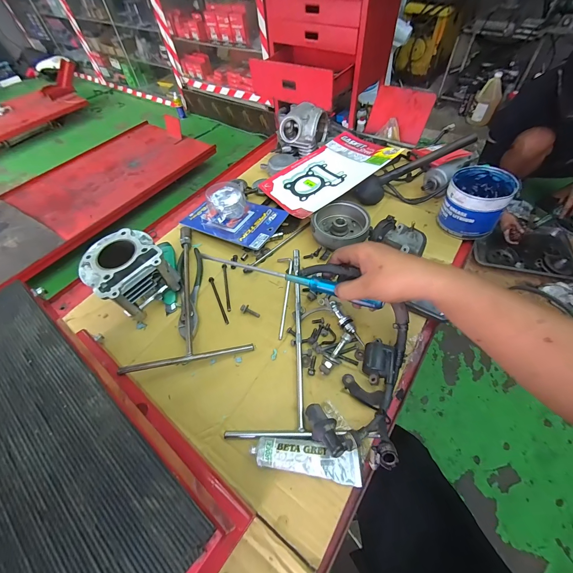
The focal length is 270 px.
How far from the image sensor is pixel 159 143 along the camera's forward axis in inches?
77.37

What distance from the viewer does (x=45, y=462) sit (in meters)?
0.214

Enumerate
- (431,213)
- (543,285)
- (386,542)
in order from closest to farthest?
(386,542) → (431,213) → (543,285)

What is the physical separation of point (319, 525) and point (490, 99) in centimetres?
242.7

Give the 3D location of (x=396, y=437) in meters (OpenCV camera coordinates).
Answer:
(0.210, 0.289, 0.522)

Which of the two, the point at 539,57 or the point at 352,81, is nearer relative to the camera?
the point at 352,81

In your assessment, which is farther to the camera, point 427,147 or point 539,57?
point 539,57

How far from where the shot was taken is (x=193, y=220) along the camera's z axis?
0.598 metres

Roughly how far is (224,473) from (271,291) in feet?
0.894

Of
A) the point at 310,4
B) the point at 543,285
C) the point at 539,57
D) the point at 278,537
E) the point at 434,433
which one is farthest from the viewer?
the point at 539,57

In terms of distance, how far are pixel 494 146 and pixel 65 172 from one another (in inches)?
99.44

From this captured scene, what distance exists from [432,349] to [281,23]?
6.292 feet

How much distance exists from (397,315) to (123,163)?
6.965ft

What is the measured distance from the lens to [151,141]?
1998mm

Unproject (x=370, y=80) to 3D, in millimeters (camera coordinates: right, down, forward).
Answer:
(522, -1272, 1687)

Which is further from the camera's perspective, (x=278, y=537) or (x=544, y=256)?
(x=544, y=256)

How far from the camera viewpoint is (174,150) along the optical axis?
1891 millimetres

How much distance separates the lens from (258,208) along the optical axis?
0.598 m

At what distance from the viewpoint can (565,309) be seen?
1.144 m

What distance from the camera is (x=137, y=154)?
1.898 metres

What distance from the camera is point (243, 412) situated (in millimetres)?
375

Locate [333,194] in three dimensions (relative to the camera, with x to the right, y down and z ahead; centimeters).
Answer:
(9.6, -18.7, 55.7)

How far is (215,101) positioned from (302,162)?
212.6cm
